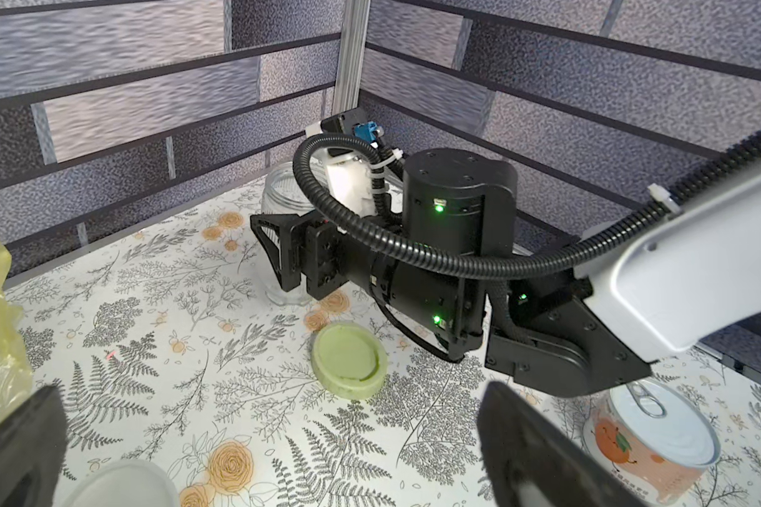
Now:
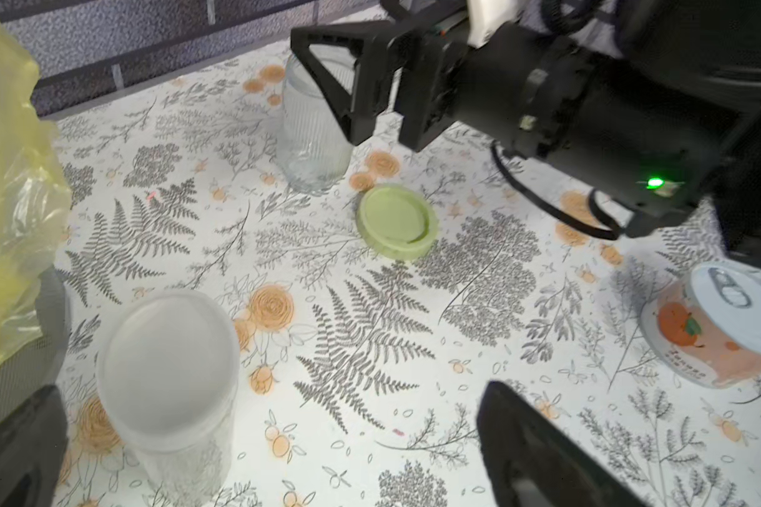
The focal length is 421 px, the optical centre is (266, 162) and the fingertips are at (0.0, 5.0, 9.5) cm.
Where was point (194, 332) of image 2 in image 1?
[141, 504]
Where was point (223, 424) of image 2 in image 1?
out of view
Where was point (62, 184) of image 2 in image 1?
[25, 364]
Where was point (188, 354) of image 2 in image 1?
out of view
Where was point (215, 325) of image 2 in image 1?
[163, 501]
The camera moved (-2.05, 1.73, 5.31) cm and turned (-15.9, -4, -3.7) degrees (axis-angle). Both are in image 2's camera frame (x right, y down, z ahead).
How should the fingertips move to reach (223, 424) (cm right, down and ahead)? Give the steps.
In image 1: out of view, so can't triangulate
Depth: about 16.1 cm
Right of the camera: about -1.7 cm
Down from the camera: about 9.4 cm
From the fingertips = (right, down, depth) - fingertips = (-1.7, 9.4, 16.1) - (0.0, 5.0, 9.5) = (-1.7, 4.4, 6.6) cm
Between the fingers? no
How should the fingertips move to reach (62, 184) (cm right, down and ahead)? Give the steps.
In image 1: (25, 364)
Lens distortion: small, but non-square pixels can throw off triangulation
Depth: about 18.1 cm
Right of the camera = (x - centre x) * depth / focal length = (62 - 266) * 18.1 / 421 = -8.8 cm
Down from the camera = (y - centre y) * depth / focal length = (184 - 162) * 18.1 / 421 = 0.9 cm
From the fingertips = (right, down, depth) - fingertips = (-8.8, 0.9, 18.1) - (0.0, 5.0, 9.5) = (-8.8, -4.1, 8.6) cm
Between the fingers? no
